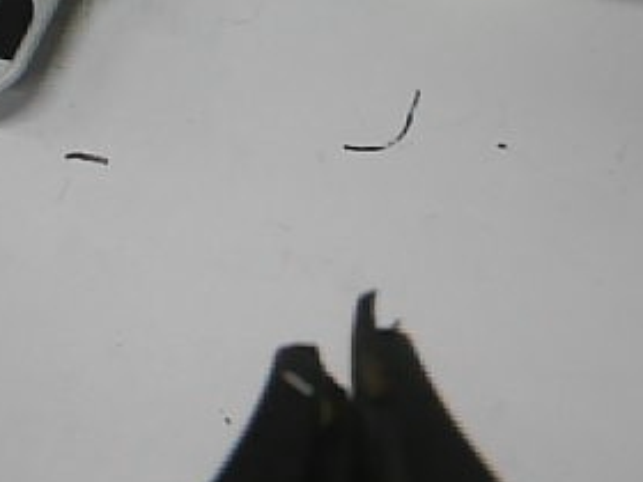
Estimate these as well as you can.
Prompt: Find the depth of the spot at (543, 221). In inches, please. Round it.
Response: approx. 15 inches

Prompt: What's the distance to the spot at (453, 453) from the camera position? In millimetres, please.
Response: approx. 91 millimetres

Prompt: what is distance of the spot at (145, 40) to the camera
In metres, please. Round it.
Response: approx. 0.42 metres

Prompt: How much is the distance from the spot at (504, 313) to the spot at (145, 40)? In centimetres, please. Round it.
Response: approx. 17 centimetres

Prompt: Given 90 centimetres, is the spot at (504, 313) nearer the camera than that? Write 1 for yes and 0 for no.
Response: 1

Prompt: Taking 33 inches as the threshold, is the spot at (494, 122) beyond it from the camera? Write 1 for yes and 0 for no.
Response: 0

